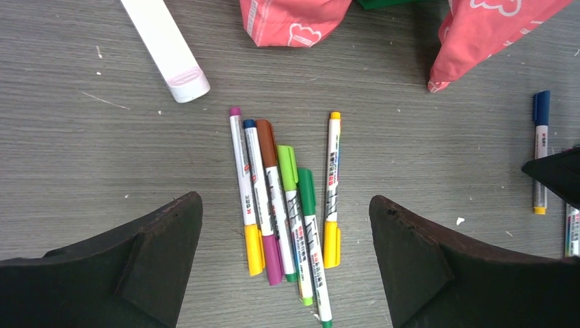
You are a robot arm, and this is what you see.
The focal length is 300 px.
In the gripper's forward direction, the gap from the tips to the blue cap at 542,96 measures 0.190m.
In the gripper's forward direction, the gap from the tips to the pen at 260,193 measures 0.059m.
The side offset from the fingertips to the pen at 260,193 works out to 0.022m left.
